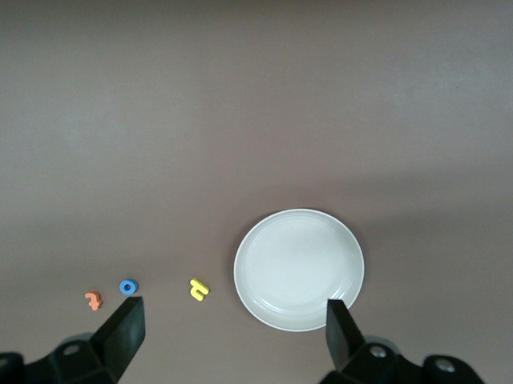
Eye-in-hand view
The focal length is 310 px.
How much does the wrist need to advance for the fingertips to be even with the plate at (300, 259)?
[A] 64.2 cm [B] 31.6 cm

[B]

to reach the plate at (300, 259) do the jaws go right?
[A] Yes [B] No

[A]

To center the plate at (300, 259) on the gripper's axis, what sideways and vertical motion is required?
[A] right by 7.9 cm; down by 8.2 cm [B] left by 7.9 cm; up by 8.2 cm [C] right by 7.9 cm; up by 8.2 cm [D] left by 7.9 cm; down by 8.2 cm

[A]

